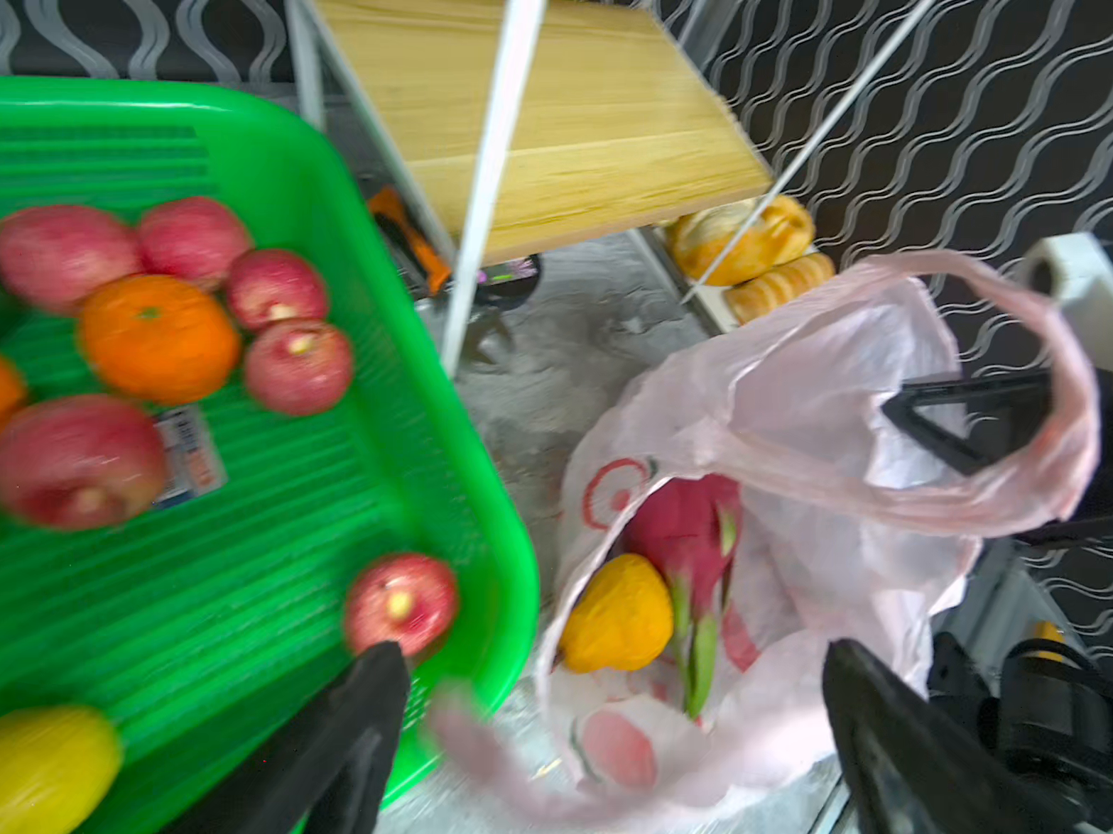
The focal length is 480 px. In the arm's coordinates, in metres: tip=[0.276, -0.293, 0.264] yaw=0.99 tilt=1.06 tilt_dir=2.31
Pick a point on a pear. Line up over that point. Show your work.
Pear: at (616, 612)
Spot straight below the gripper: (472, 692)
Gap right in the image: about 0.085 m
Gap up in the image: about 0.039 m
Image right, in the arm's axes = (cos(yaw), sin(yaw)) = (cos(0.99), sin(0.99)) = (0.549, 0.836)
Image up, in the arm's axes = (-sin(yaw), cos(yaw)) = (-0.836, 0.549)
Move = gap right * image right + gap up * image up = 0.085 * (0.549, 0.836) + 0.039 * (-0.836, 0.549) = (0.014, 0.092) m
New position = tip + move = (0.276, -0.293) + (0.014, 0.092) = (0.290, -0.201) m
Length of the move = sqrt(0.014^2 + 0.092^2) = 0.093 m
Lined up already (within 0.02 m)? 0.093 >= 0.02, so no
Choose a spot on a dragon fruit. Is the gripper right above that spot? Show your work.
Dragon fruit: at (685, 538)
Spot straight below the gripper: (472, 692)
Gap right in the image: about 0.127 m
Gap up in the image: about 0.082 m
Image right, in the arm's axes = (cos(yaw), sin(yaw)) = (cos(0.99), sin(0.99)) = (0.549, 0.836)
Image up, in the arm's axes = (-sin(yaw), cos(yaw)) = (-0.836, 0.549)
Move = gap right * image right + gap up * image up = 0.127 * (0.549, 0.836) + 0.082 * (-0.836, 0.549) = (0.001, 0.151) m
New position = tip + move = (0.276, -0.293) + (0.001, 0.151) = (0.277, -0.142) m
Length of the move = sqrt(0.001^2 + 0.151^2) = 0.151 m
Lined up (within 0.02 m)? 0.151 >= 0.02, so no
